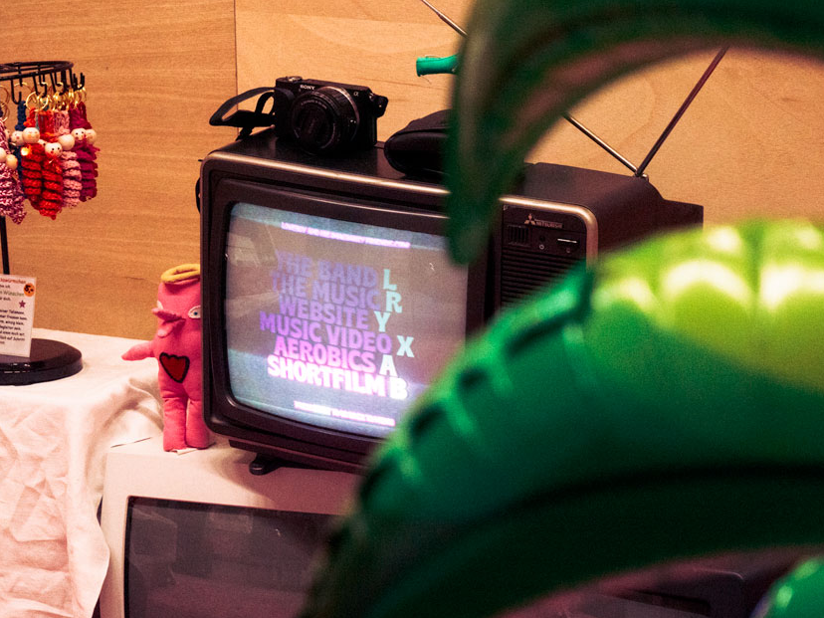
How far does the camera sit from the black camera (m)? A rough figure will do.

1.5 m.

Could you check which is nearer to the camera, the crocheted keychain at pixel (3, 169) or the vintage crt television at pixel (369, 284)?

The vintage crt television.

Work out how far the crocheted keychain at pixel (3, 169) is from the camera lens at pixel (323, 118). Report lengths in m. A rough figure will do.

0.4 m.

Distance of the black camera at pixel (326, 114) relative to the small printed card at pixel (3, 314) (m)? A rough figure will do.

0.5 m.

